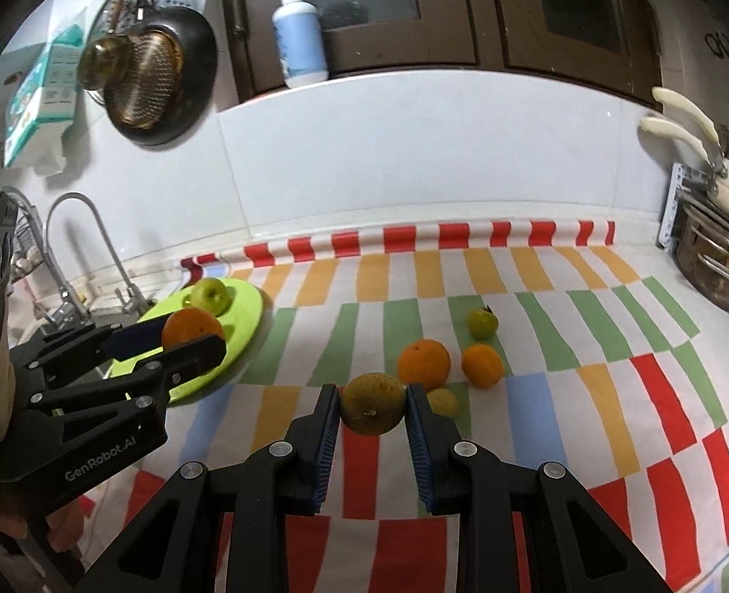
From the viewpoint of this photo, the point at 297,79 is 0.32 metres away.
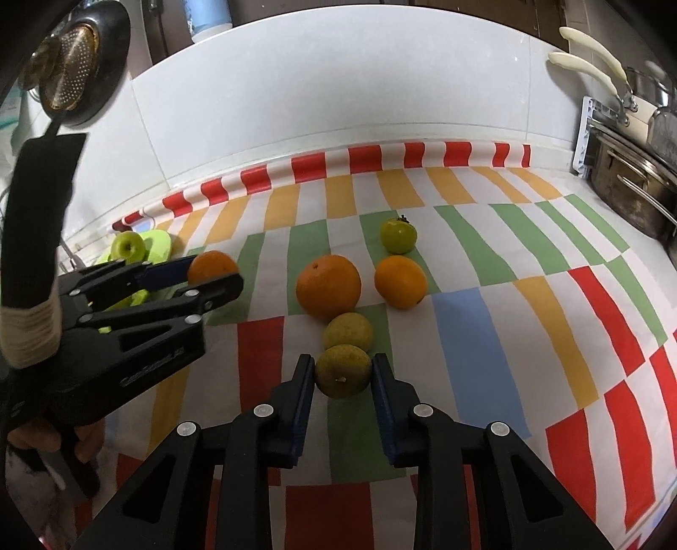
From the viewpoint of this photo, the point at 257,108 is 0.27 metres away.
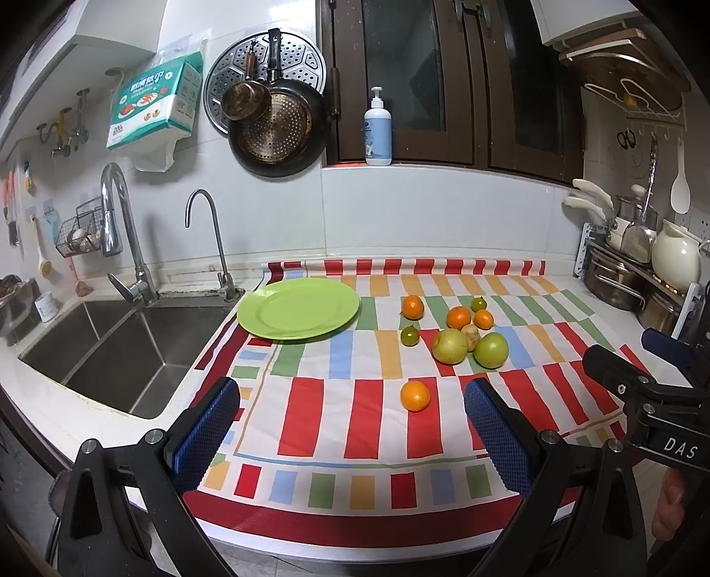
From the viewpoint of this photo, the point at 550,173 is 0.56 metres away.
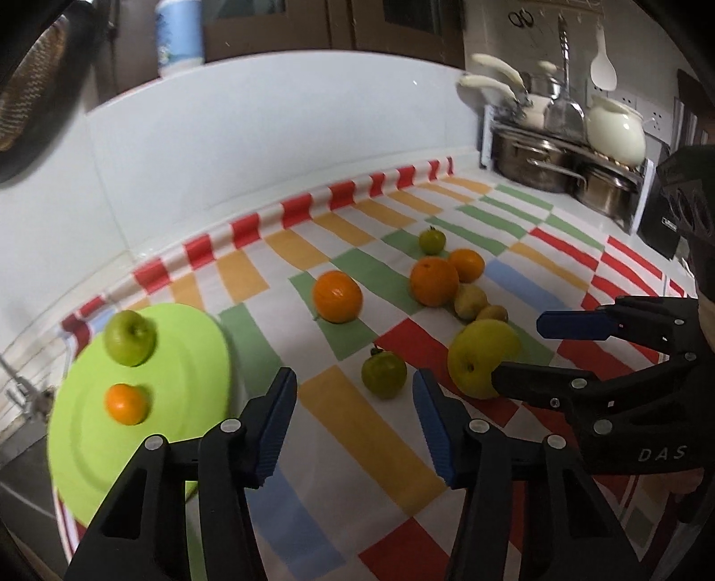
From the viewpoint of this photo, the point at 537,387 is 0.10 metres away.
